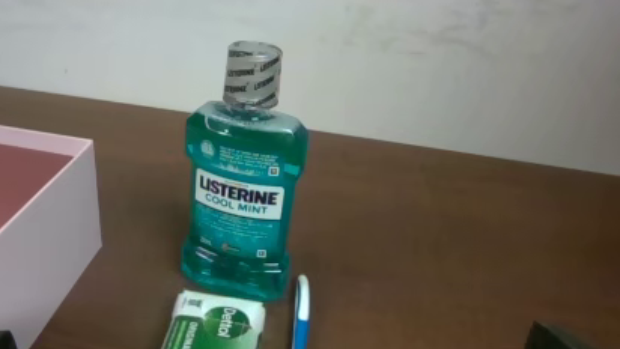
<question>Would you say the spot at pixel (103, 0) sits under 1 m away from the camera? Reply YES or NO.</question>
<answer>YES</answer>
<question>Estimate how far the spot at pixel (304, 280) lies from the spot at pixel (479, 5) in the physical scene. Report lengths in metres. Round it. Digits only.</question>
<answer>0.39</answer>
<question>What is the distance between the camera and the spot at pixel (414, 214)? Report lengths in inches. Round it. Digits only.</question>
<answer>19</answer>
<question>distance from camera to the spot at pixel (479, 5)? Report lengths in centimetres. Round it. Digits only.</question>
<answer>57</answer>
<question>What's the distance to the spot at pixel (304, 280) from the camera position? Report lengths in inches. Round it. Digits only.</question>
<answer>14</answer>
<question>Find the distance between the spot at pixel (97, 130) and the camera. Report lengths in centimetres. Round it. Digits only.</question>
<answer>54</answer>
